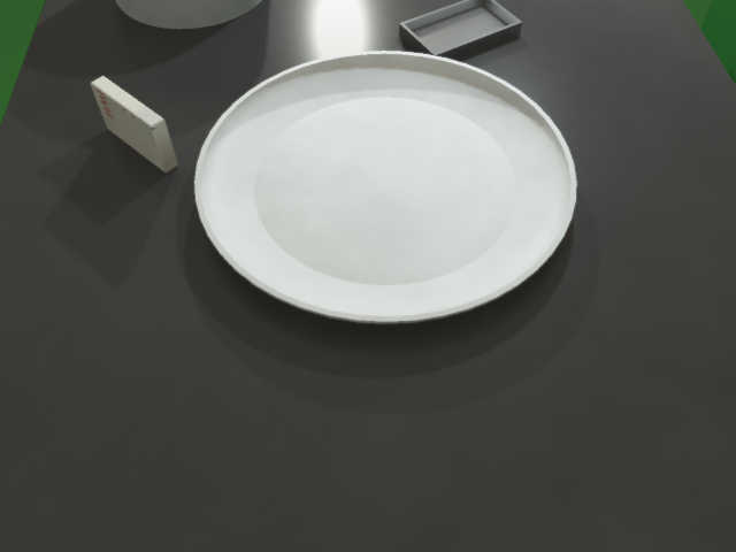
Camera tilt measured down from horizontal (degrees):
53
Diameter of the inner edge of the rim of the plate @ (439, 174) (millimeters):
233
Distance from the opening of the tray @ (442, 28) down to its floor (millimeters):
8
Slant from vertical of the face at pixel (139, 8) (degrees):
12
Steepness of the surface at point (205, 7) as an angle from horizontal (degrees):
79
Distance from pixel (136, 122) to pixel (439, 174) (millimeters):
198
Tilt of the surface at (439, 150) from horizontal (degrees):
0
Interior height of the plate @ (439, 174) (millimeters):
15
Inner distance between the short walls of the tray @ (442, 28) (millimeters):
78
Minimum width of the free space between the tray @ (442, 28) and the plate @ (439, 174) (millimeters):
10
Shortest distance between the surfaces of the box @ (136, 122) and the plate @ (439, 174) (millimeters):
19
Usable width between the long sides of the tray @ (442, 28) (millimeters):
44
